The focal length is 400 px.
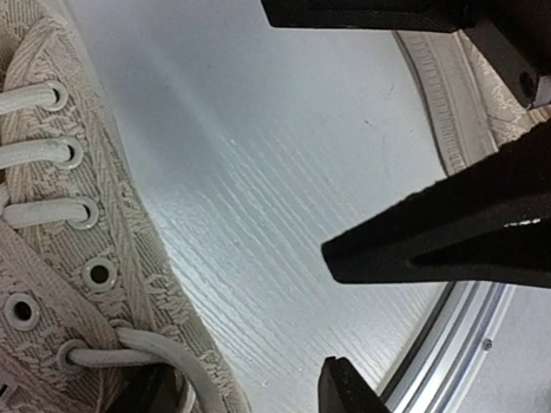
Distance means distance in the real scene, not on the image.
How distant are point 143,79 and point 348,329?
6.91 inches

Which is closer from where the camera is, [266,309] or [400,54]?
[266,309]

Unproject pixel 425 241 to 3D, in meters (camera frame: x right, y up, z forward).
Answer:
(0.025, -0.006, 0.064)

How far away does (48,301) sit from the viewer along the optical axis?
0.261ft

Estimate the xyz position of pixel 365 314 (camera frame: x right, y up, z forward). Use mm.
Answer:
(55, -66, 236)

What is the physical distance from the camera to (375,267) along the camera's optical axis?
7.2cm

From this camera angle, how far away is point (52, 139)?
89mm

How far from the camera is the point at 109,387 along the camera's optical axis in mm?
85

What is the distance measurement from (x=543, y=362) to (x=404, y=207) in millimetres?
575

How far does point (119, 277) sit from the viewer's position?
0.094 metres

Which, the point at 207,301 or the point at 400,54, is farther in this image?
the point at 400,54

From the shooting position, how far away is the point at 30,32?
0.087m

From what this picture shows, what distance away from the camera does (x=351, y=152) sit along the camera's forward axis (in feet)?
0.730

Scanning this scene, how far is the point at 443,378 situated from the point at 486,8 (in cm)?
26.6

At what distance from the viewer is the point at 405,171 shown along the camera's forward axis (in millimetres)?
252

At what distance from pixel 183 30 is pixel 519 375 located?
0.495m

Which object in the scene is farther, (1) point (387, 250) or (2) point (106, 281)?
(2) point (106, 281)
